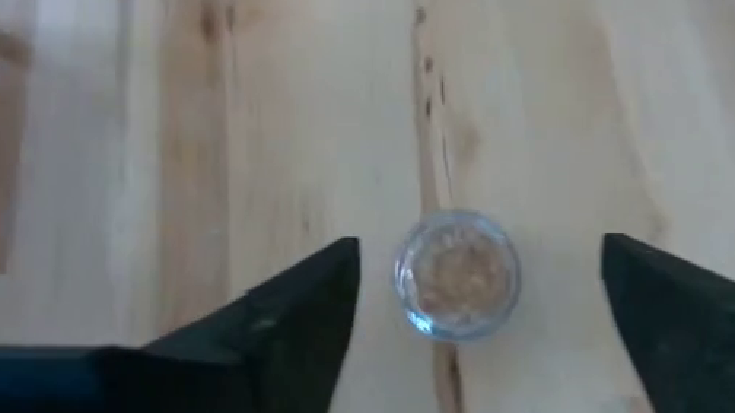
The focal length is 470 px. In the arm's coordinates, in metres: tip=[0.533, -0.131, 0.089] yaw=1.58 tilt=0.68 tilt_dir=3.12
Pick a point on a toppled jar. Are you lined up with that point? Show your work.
Toppled jar: at (457, 270)
Where the gripper would land if it went straight down: (454, 289)
Offset right in the image ≈ 0.001 m
Offset up in the image ≈ 0.008 m
Image right, in the arm's axes = (cos(yaw), sin(yaw)) = (cos(1.58), sin(1.58)) = (-0.009, 1.000)
Image up, in the arm's axes = (-sin(yaw), cos(yaw)) = (-1.000, -0.009)
Move = offset right × image right + offset up × image up = 0.001 × (-0.009, 1.000) + 0.008 × (-1.000, -0.009) = (-0.008, 0.001) m
New position = tip + move = (0.533, -0.131) + (-0.008, 0.001) = (0.525, -0.130) m
Length of the move = √((-0.008)² + 0.001²) = 0.008 m
Lined up (within 0.02 m)? 0.008 < 0.02, so yes
